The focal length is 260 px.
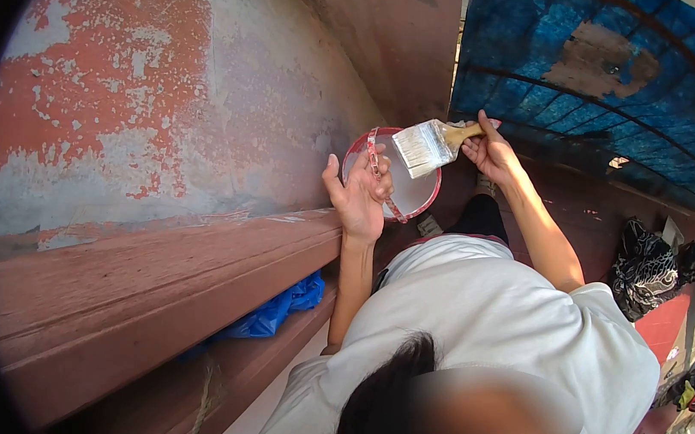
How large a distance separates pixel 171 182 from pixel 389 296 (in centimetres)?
25.4

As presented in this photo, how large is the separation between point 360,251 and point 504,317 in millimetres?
207

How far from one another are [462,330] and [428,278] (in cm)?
9.0

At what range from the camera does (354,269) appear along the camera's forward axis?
1.172 ft

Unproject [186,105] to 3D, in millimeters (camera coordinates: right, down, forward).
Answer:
(-160, -106, 206)

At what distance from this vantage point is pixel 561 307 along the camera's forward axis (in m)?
0.157

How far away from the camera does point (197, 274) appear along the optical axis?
0.442 ft

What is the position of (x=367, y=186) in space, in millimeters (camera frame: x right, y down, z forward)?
(27, -42, 358)

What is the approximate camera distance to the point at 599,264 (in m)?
1.025

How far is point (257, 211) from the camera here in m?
0.368

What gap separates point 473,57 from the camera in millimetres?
412

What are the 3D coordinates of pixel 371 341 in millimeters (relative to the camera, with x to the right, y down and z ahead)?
(21, 119, 231)

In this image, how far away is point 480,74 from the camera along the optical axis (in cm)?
48.6

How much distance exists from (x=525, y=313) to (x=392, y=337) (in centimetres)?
12.0

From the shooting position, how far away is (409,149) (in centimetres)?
37.7

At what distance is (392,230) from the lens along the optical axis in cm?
138.7

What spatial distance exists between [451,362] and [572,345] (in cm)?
9.5

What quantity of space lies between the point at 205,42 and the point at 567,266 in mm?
542
